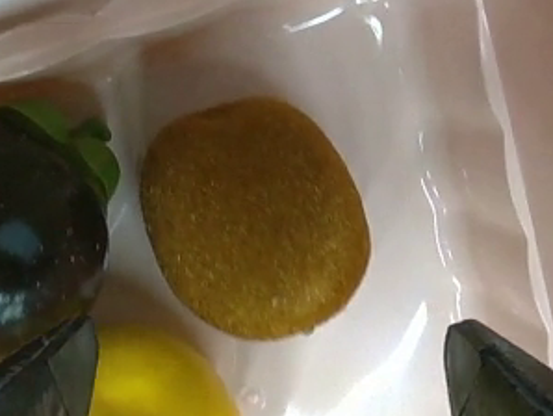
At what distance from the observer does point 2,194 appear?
0.557 feet

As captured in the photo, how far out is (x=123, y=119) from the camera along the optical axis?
0.219 metres

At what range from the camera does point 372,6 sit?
8.60 inches

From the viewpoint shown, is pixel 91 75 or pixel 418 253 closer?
pixel 91 75

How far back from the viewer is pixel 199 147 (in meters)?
0.194

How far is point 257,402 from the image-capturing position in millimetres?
250

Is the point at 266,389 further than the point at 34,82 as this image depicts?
Yes

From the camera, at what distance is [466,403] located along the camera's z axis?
0.133 m

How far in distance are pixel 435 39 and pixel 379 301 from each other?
0.086m

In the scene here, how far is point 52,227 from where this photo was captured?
6.82 inches

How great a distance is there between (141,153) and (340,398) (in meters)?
0.109

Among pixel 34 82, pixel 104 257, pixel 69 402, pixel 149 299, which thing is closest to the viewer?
pixel 69 402

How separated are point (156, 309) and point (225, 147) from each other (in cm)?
7.0

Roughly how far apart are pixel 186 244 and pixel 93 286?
0.088 feet

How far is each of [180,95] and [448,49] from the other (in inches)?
3.23

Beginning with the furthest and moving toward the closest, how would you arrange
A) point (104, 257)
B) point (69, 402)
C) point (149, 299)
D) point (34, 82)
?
point (149, 299)
point (34, 82)
point (104, 257)
point (69, 402)

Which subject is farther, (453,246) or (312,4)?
(453,246)

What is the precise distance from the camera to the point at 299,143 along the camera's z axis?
0.637 feet

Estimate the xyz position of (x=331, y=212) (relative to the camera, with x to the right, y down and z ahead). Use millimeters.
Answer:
(14, 1, 193)

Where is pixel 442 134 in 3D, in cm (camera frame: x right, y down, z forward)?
(5.2, -2.3, 23.1)

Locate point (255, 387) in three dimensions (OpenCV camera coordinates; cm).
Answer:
(-0.7, 6.2, 24.8)

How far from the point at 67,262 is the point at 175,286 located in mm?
37

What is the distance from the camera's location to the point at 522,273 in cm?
24.1
